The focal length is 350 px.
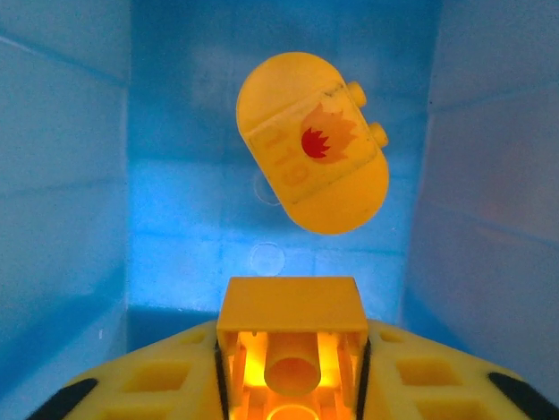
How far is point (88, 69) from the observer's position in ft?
0.39

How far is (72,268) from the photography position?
0.12m

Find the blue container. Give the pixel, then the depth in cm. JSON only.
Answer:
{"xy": [76, 201], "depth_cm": 11.7}

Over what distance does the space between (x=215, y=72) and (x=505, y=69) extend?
0.339 ft

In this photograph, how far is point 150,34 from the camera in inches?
5.58

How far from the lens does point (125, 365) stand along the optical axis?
6.9 centimetres

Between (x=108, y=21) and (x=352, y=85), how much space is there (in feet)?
0.30

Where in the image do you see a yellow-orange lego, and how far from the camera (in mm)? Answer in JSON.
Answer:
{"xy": [292, 311], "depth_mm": 82}

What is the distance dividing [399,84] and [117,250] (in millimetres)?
136

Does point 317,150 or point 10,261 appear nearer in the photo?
point 10,261

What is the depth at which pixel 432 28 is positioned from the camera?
0.457ft

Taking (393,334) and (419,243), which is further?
(419,243)

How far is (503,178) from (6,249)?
0.436 ft

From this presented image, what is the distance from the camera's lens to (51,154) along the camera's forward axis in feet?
0.34

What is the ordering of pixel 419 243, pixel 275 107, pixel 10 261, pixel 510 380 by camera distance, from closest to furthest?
pixel 510 380, pixel 10 261, pixel 275 107, pixel 419 243

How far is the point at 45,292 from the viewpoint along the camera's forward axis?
105 millimetres

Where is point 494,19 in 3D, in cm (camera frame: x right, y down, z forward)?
(6.6, -5.9, 10.6)

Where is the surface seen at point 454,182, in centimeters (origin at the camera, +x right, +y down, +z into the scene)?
(6.1, -1.0, 12.0)

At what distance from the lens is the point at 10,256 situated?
0.09 m
